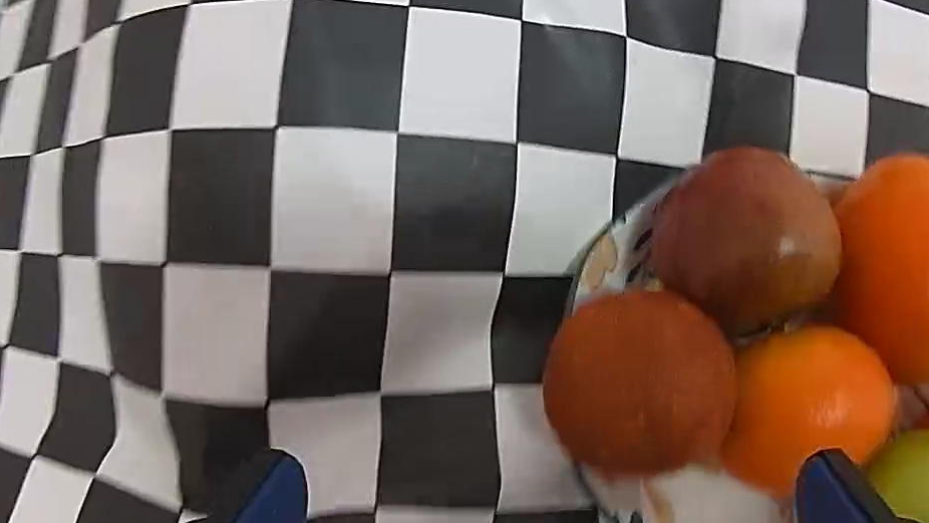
Which way should the dark orange at pixel (638, 382) be pushed to move it toward the middle of the photo, right or left?
=> left
Which way, right or left, is the correct direction to pan the camera to centre the dark orange at pixel (638, 382)?
=> right
